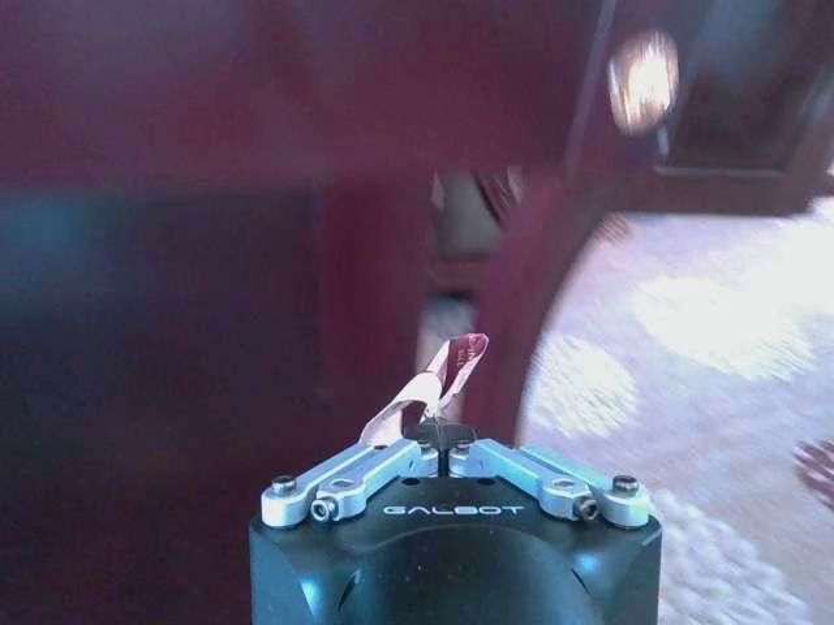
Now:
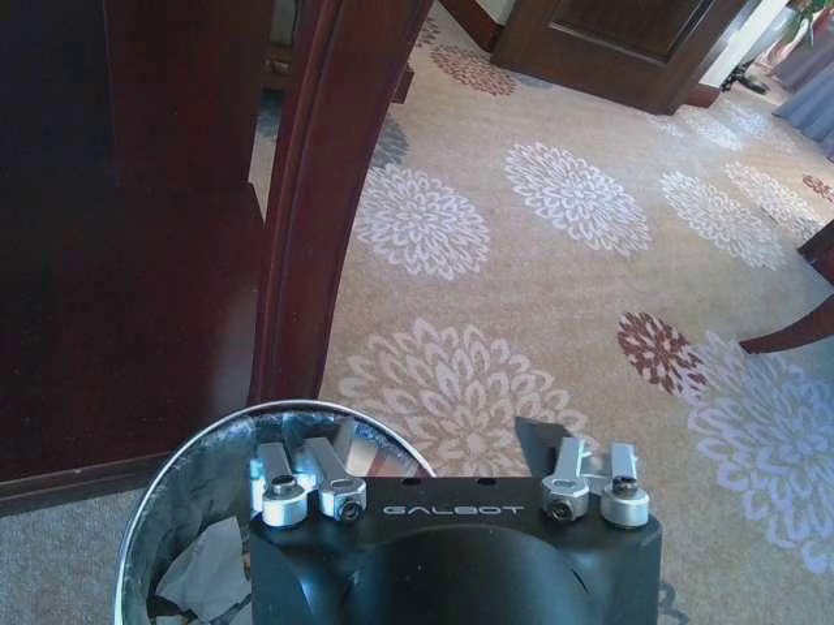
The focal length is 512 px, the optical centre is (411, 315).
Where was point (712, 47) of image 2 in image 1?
[830, 141]
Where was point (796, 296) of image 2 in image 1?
out of view
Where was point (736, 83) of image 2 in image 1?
out of view
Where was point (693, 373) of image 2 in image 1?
out of view
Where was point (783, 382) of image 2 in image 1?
out of view
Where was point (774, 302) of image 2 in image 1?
out of view
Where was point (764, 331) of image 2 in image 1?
out of view
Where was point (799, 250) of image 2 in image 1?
out of view
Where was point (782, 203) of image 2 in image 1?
out of view
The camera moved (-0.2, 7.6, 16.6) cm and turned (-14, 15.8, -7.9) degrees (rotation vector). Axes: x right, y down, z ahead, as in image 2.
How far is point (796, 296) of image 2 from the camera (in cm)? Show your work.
In image 1: out of view, so can't triangulate
Depth by eye ~ 143.8 cm
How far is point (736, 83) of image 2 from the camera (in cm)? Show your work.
In image 1: out of view, so can't triangulate
Depth by eye ~ 288.0 cm
